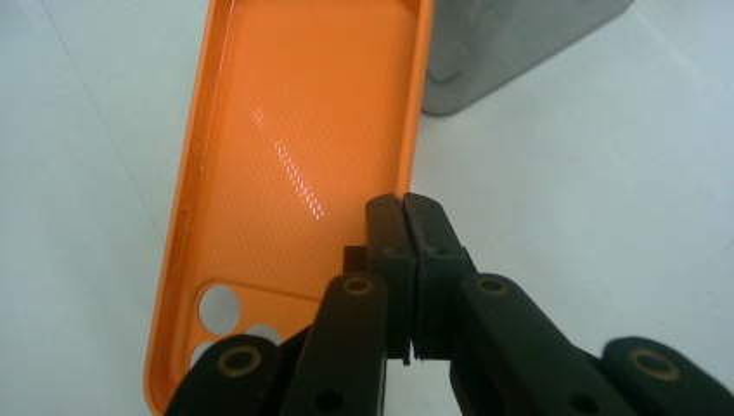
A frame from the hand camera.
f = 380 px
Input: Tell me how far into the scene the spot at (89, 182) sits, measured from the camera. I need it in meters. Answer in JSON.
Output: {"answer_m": 0.205}
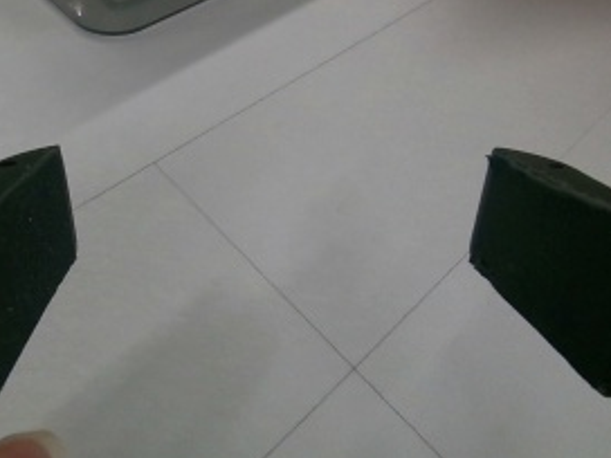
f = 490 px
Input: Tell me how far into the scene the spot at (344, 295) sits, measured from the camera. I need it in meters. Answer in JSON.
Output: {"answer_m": 0.150}
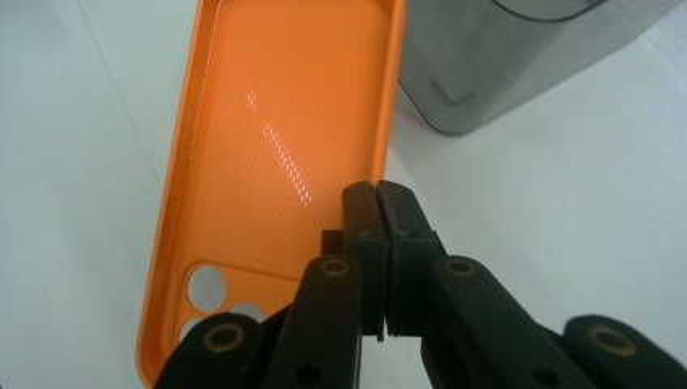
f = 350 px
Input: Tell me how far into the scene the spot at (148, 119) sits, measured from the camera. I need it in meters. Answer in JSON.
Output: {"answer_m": 0.213}
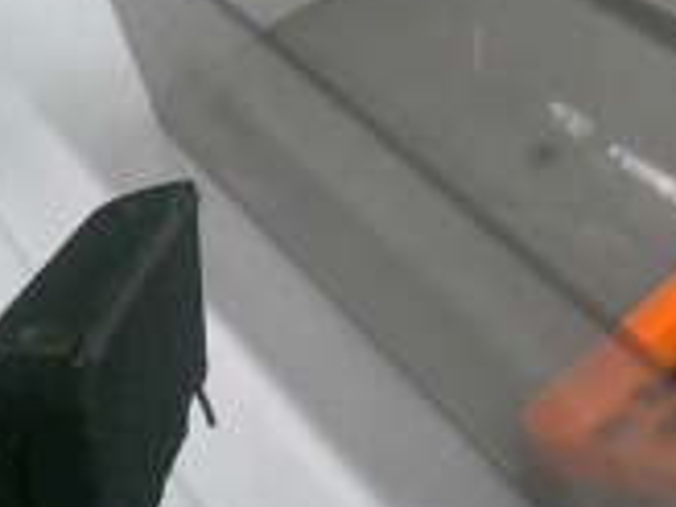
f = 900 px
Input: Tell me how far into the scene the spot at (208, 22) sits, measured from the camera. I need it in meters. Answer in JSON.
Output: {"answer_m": 0.200}
